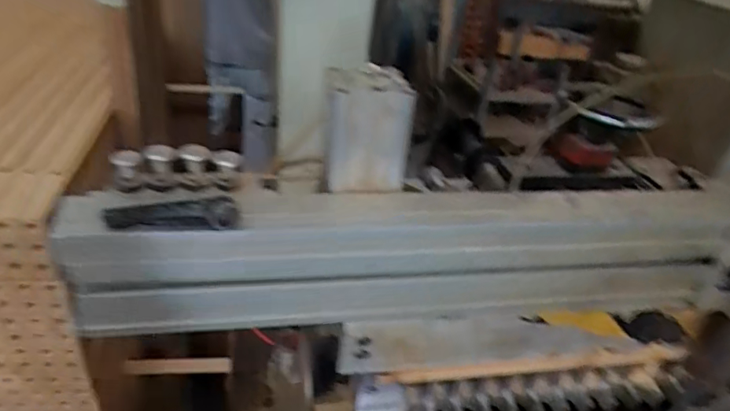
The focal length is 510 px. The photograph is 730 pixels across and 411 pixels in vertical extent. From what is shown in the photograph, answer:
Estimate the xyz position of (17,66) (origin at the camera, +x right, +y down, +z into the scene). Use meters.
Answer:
(-0.618, -0.247, 0.904)

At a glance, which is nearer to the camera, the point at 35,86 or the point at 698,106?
the point at 35,86

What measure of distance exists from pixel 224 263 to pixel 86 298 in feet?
0.347

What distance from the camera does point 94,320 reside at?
397 millimetres

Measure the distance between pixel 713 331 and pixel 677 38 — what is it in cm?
70.5

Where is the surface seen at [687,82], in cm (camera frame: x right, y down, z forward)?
(67.3, -25.7, 106.1)

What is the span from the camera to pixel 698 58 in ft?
3.371

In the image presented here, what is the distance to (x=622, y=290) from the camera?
0.491 m

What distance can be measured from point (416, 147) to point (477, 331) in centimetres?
235.6

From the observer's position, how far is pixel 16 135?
99.4 centimetres

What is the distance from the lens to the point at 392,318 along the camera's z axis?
1.498 ft

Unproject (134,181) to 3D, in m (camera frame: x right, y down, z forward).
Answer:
(-0.182, -0.019, 0.401)

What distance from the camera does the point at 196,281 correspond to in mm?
396

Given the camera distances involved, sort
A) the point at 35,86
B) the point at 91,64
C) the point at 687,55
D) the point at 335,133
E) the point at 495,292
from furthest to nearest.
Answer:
the point at 687,55 → the point at 35,86 → the point at 91,64 → the point at 495,292 → the point at 335,133

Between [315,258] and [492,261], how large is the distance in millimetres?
156

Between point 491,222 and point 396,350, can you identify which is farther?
point 396,350

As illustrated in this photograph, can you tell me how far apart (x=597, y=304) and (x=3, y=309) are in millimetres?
609

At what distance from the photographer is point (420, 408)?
588mm

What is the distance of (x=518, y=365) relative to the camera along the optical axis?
0.527 metres

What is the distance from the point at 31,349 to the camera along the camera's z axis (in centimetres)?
57.3

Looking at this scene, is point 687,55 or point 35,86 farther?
point 687,55

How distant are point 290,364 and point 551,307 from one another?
2.031 feet

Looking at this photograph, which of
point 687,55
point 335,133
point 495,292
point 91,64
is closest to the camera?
point 335,133
